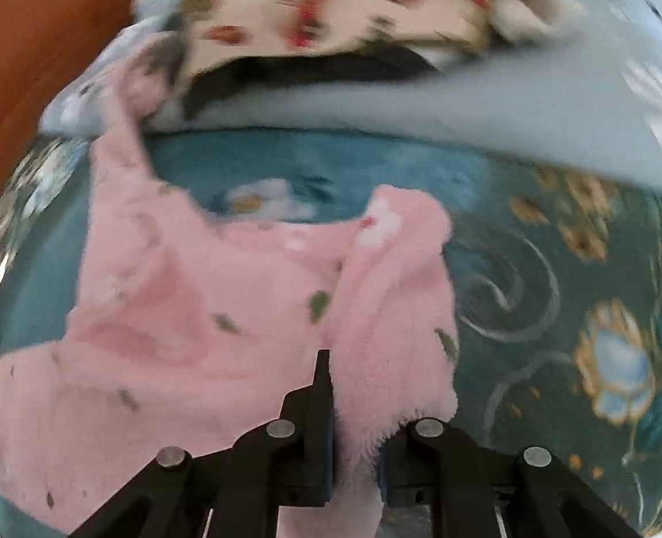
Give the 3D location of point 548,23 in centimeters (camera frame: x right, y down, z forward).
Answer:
(25.7, -29.4, 28.6)

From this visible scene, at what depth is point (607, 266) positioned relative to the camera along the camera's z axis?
23.1 cm

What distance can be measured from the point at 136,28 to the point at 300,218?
826 millimetres

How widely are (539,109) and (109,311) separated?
0.430 meters

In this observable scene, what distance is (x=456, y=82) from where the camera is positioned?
1.002ft

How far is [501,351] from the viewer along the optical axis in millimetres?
227

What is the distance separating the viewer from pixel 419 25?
27.7 centimetres

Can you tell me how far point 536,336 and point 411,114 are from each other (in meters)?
0.234

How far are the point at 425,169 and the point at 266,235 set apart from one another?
0.160 m

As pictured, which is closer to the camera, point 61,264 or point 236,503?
point 236,503

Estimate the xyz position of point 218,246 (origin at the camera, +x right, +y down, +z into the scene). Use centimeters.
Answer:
(-9.2, -1.8, 27.7)

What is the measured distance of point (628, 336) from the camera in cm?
20.0

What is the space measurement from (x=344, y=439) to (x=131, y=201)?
340mm

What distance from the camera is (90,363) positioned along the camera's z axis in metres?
0.232

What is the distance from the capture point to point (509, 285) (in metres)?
0.249

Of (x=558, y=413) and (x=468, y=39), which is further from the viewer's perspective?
(x=468, y=39)

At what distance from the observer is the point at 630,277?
0.721ft

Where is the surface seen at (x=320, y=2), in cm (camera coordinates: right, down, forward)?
(-1.4, -27.2, 28.6)

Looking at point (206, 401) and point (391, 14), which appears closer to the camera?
point (206, 401)

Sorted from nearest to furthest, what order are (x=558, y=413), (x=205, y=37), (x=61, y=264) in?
(x=558, y=413) → (x=205, y=37) → (x=61, y=264)

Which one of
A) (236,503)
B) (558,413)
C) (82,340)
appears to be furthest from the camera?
(82,340)

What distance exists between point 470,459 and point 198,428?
0.200 metres

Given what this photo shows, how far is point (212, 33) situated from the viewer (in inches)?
11.67
